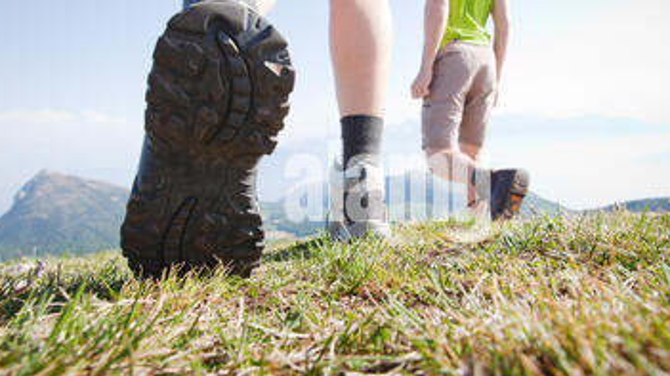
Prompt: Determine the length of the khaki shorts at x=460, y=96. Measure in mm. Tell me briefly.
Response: Measured end to end, the khaki shorts at x=460, y=96 is approximately 547 millimeters.

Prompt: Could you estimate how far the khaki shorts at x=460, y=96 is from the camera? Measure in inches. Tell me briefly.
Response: The khaki shorts at x=460, y=96 is at a depth of 100.8 inches.

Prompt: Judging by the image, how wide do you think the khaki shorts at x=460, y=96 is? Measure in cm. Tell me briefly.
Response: The breadth of the khaki shorts at x=460, y=96 is about 32.8 centimeters.

